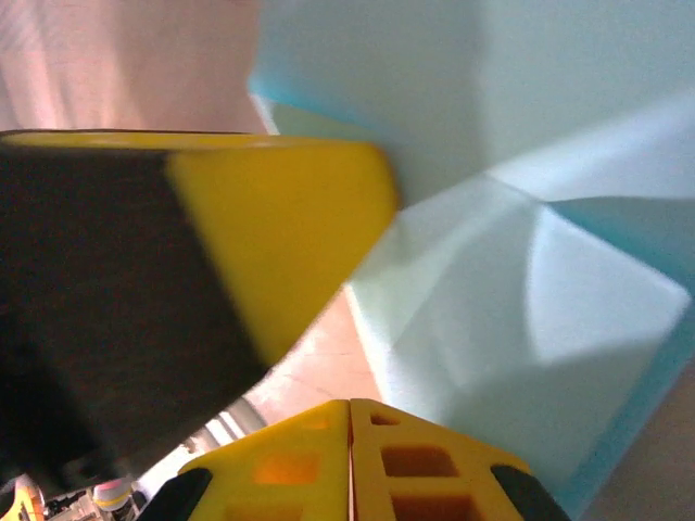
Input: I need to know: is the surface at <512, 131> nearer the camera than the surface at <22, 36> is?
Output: Yes
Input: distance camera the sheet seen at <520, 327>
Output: 7.3 cm
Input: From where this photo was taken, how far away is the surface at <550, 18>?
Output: 5.6 cm
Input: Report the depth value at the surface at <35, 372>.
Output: 6.8 cm
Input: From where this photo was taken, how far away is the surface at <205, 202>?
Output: 5.5 cm
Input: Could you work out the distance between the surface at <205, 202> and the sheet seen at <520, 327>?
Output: 5.5 cm
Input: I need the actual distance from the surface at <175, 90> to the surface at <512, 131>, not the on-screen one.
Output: 12.3 cm
